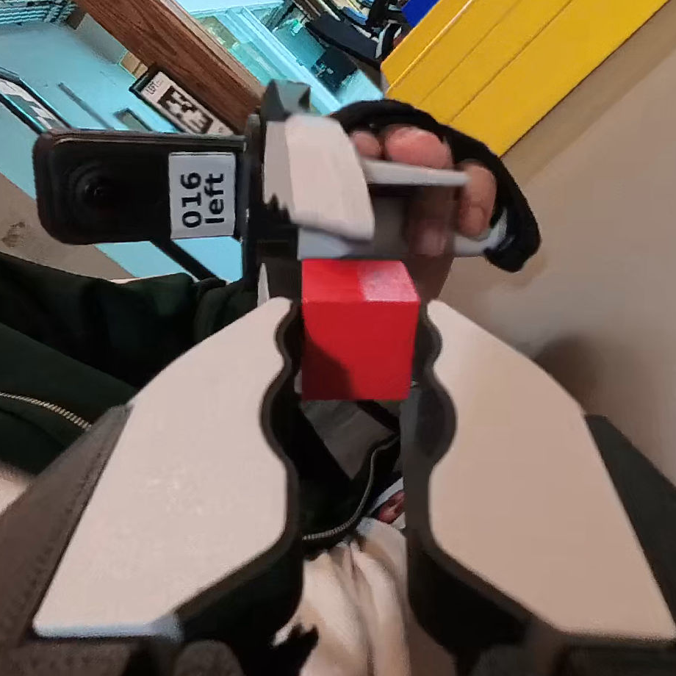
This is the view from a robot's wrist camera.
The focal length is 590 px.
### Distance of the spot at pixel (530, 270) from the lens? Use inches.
Approx. 12.7 in.

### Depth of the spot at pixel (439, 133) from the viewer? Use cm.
Approx. 22.7 cm.

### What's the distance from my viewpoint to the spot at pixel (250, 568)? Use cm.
Approx. 7.0 cm.

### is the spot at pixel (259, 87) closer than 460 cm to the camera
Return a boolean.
True

